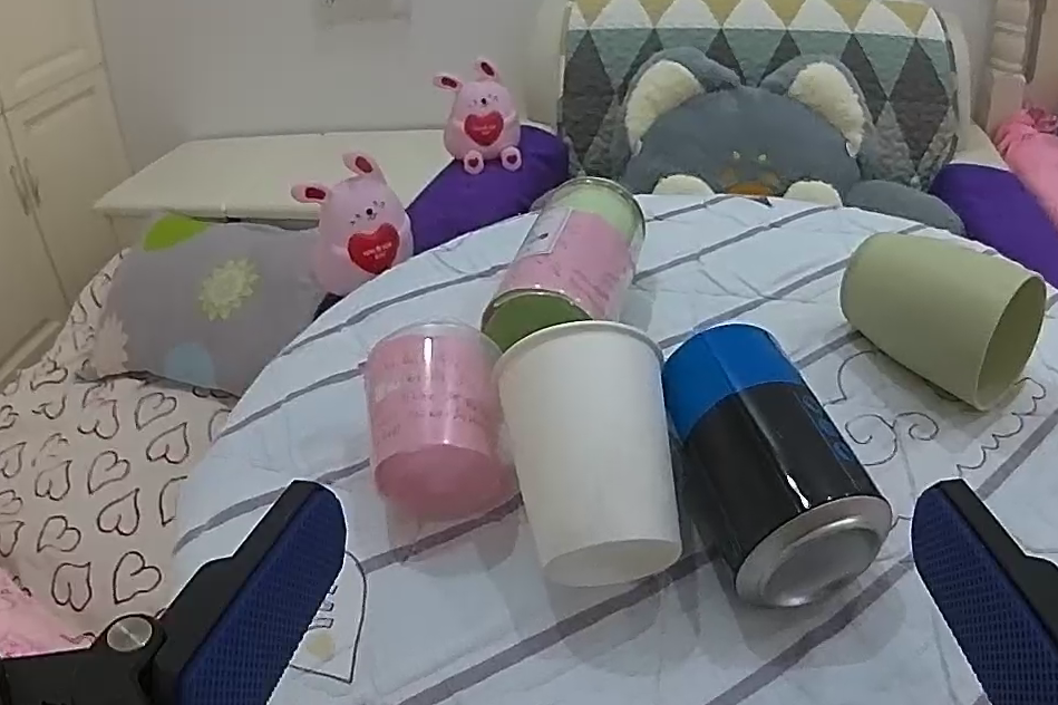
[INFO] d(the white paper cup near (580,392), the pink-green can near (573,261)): 11.2 centimetres.
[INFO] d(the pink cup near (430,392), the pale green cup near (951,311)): 25.3 centimetres.
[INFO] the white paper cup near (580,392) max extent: 10.5 centimetres.
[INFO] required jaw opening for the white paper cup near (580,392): 5.9 centimetres.
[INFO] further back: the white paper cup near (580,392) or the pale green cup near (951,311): The pale green cup.
